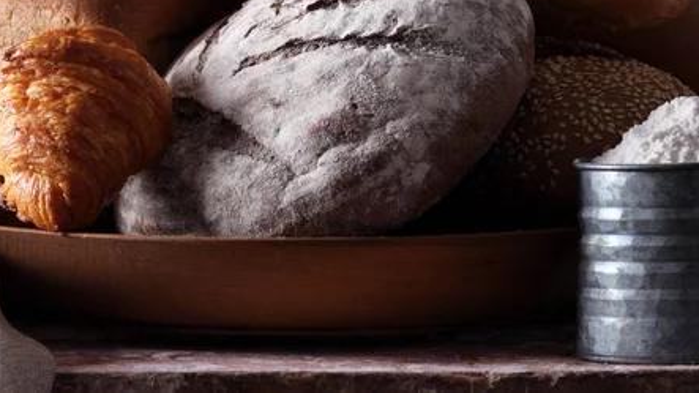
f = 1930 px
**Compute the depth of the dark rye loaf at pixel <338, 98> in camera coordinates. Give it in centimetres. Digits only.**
88.4

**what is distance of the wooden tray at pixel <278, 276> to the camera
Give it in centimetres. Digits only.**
83.2

